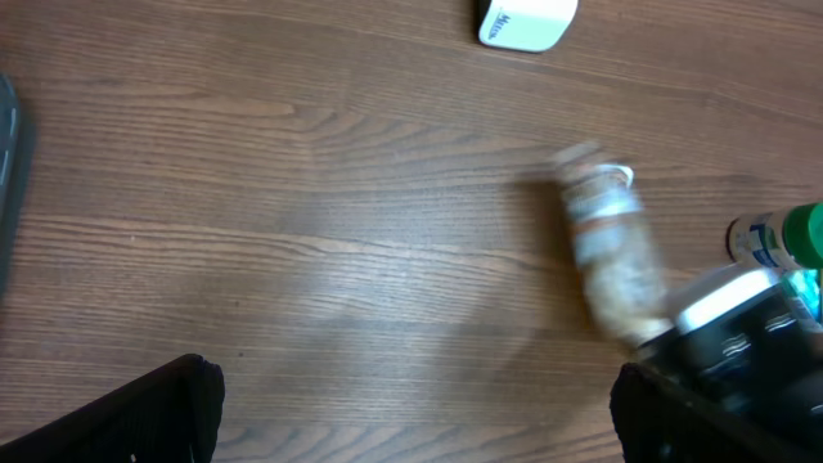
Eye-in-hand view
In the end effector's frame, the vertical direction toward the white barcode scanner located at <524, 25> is up.
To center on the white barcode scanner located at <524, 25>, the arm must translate right.
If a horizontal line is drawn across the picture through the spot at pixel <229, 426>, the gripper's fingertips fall above it.
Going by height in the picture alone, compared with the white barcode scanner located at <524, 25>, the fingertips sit lower.
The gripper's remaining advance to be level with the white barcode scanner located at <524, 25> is 15.5 inches.
